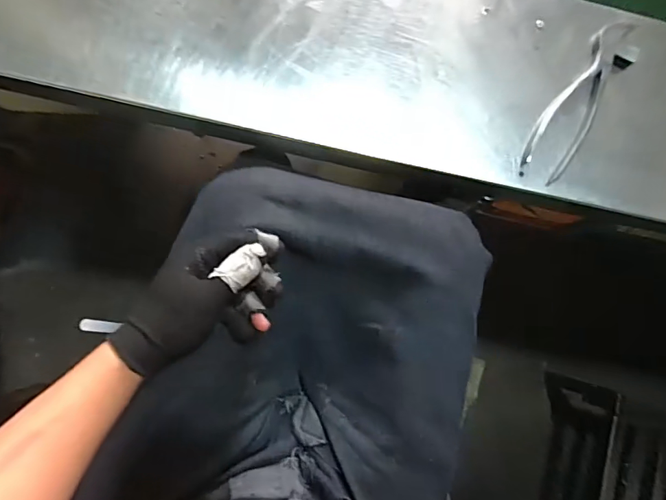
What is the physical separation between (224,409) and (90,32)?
384 mm

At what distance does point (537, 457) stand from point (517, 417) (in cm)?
11.1

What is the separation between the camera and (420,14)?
457 mm

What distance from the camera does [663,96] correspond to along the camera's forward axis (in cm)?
104.6

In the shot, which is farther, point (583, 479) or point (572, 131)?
point (583, 479)

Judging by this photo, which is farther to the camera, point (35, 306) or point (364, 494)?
point (35, 306)

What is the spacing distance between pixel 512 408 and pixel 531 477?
178 mm

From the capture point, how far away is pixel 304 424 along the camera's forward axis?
0.473 metres

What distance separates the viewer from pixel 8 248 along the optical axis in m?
0.961

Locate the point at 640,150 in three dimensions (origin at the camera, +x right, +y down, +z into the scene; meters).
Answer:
(0.756, -0.244, 1.104)

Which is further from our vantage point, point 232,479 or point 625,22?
point 625,22

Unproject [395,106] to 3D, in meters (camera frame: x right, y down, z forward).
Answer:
(0.063, -0.144, 0.449)

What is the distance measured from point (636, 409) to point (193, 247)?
103.9 centimetres

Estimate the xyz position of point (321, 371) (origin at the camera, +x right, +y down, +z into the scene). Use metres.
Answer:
(-0.012, 0.128, 0.472)

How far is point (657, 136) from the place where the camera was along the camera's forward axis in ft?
3.460

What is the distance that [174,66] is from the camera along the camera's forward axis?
0.425m

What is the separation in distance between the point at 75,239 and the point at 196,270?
0.819 metres

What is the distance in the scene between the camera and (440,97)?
455 mm

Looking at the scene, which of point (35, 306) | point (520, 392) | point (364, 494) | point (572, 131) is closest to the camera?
point (364, 494)

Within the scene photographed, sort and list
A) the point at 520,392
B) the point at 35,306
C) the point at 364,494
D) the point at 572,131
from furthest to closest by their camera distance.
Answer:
the point at 520,392, the point at 35,306, the point at 572,131, the point at 364,494

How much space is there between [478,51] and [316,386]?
1.275 feet

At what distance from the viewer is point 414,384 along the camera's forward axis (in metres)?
0.418

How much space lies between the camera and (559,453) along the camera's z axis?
1.156 metres
